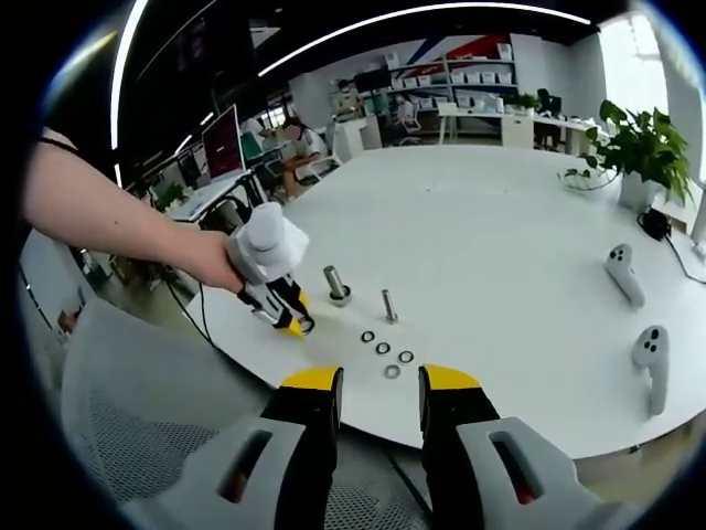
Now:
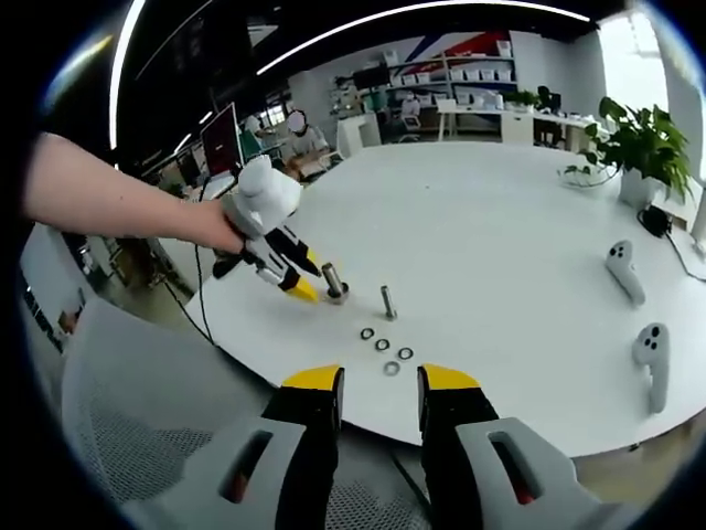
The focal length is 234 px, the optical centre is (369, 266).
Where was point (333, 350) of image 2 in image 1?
[333, 352]
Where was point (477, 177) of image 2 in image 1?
[477, 180]
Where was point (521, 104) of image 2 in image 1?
[521, 107]
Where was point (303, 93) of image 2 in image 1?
[305, 95]
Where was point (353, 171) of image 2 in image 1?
[354, 175]
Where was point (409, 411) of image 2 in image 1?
[410, 413]
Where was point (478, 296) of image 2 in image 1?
[478, 299]
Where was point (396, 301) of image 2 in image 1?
[396, 305]
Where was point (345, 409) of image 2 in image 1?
[344, 410]
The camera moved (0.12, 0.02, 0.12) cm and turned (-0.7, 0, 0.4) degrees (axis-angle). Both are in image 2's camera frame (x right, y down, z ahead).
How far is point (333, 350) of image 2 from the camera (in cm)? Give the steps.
In image 1: (333, 352)
Lens distortion: small
Without the rotation = (333, 352) rotated by (0.7, 0, -0.4) degrees = (334, 349)
Disparity in x = 334 - 333 = 1 px, too small to triangulate
Depth ≈ 30.2 cm
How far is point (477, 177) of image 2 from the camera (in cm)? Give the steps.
In image 1: (477, 180)
Lens distortion: too large to triangulate
Depth ≈ 62.0 cm
